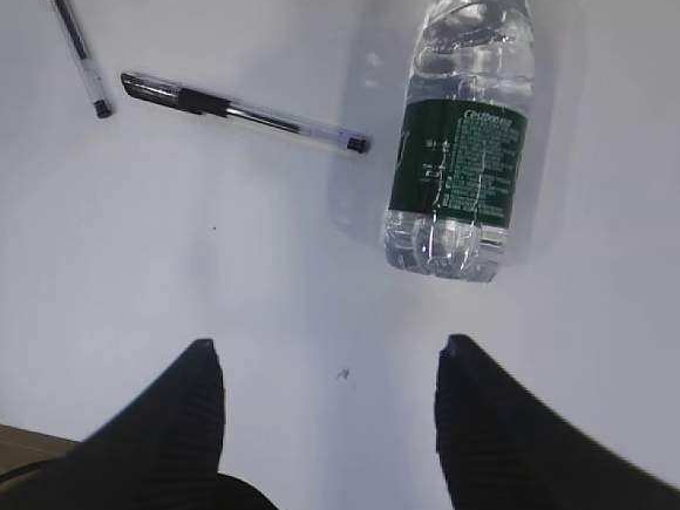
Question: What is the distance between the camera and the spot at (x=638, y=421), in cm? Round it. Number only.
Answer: 31

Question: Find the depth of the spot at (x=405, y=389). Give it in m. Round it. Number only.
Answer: 0.33

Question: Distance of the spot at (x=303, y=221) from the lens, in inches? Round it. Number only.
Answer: 13

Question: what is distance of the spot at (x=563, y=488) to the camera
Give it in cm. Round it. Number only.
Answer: 7

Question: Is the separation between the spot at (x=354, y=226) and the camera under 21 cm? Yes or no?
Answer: no

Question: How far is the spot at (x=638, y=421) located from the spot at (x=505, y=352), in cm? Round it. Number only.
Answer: 8

